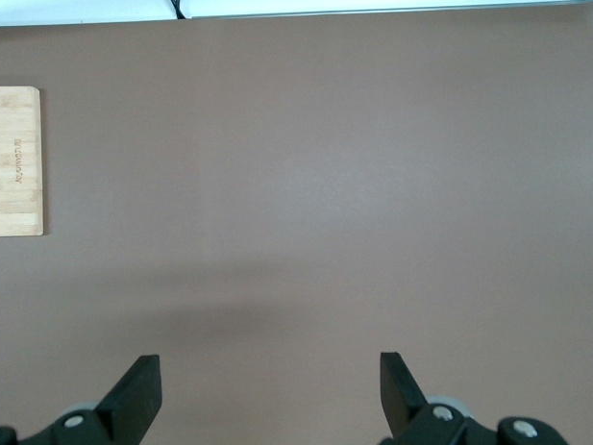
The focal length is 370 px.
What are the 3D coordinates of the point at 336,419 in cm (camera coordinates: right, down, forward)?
(6.8, 33.1, 62.1)

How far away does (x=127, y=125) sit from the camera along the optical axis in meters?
0.609

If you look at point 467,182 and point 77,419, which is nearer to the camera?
point 77,419

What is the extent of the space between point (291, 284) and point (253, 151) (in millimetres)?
228

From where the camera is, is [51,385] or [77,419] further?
[51,385]

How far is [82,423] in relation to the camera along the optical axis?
0.102 meters

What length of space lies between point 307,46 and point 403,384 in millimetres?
603

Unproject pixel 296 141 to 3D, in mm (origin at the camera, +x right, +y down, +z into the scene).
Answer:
(0, -133, 616)

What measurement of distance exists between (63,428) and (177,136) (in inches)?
22.18

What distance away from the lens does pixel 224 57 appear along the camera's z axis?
2.008 feet

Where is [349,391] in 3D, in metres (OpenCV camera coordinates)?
(0.089, 0.284, 0.621)

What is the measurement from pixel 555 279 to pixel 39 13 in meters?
0.951

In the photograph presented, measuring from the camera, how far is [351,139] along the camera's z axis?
24.32 inches

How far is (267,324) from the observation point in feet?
2.023

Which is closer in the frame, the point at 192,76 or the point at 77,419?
the point at 77,419

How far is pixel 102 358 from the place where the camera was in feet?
2.003

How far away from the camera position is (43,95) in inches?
23.77

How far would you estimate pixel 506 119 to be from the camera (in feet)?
2.045

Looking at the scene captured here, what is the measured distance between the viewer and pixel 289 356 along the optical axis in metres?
0.618

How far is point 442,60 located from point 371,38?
0.125 m

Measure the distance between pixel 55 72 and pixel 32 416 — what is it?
56.9 cm
